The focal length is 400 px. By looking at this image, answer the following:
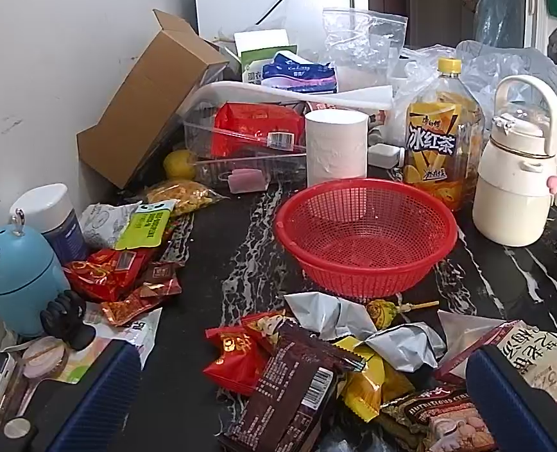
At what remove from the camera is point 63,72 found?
1.594ft

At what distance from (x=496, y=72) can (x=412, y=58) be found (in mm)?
200

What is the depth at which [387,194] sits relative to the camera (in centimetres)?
44.5

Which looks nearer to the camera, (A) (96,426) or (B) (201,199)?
(A) (96,426)

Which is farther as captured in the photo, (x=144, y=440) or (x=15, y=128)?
(x=15, y=128)

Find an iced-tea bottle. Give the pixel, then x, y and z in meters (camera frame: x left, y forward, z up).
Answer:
[437,145], at (-0.195, 0.453, 0.101)

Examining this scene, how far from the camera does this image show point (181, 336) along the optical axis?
0.338 m

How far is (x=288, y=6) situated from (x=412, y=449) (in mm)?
1089

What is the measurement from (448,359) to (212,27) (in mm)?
1060

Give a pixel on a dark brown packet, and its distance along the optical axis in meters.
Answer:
(288, 402), 0.229 meters

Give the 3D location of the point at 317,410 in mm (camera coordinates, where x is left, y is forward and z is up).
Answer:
(-23, 224, -114)

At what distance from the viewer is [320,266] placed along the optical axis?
323 millimetres

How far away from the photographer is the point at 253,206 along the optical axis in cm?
54.1

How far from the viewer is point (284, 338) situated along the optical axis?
10.34 inches

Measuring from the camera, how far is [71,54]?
0.501 m

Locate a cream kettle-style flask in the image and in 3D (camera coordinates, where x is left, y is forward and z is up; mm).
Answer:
(517, 175), at (-251, 359, 54)

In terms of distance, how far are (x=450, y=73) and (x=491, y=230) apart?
19.8cm

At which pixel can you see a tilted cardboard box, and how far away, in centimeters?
[150,98], 50.7 centimeters

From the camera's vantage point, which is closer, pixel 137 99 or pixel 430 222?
pixel 430 222

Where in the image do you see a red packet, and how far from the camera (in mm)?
(237,351), 290 mm

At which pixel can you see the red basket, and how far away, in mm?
[366, 236], 452 mm

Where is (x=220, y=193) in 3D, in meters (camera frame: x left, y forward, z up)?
(0.086, 0.581, 0.048)

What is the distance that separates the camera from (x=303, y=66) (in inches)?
27.09
